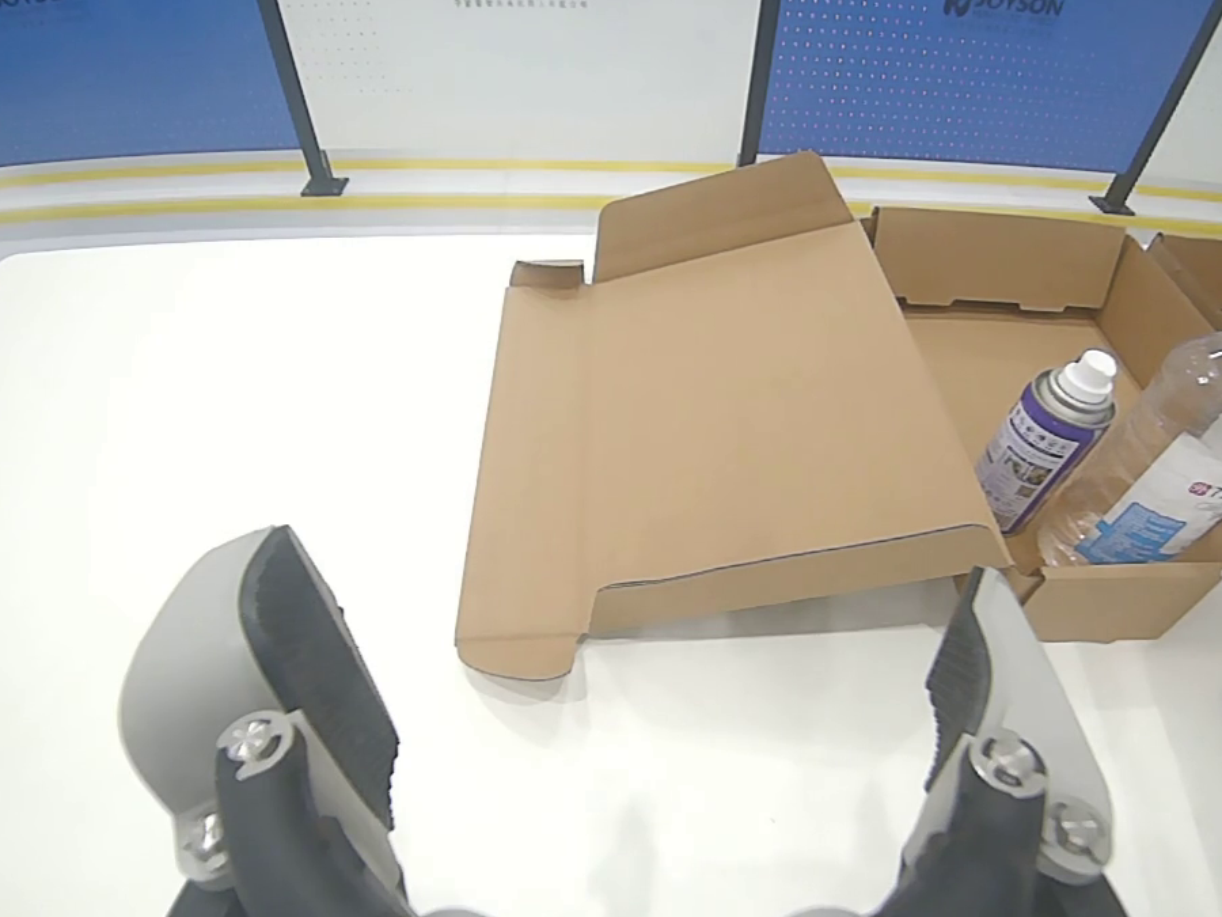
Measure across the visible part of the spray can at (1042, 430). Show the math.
Real size ~ 4.4 cm
Opposite edges: (1013, 407), (1079, 461)
Size in the image = sqrt((1079 - 1013)**2 + (461 - 407)**2) = 85 px
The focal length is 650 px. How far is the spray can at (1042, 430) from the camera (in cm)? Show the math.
Distance = focal length * real size / size in the image = 650 * 4.4 / 85 = 33.6 cm
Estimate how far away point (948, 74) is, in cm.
199.7
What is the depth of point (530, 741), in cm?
30.4
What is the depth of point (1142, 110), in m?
2.072
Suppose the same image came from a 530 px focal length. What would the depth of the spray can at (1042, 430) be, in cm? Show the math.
Distance = focal length * real size / size in the image = 530 * 4.4 / 85 = 27.4 cm
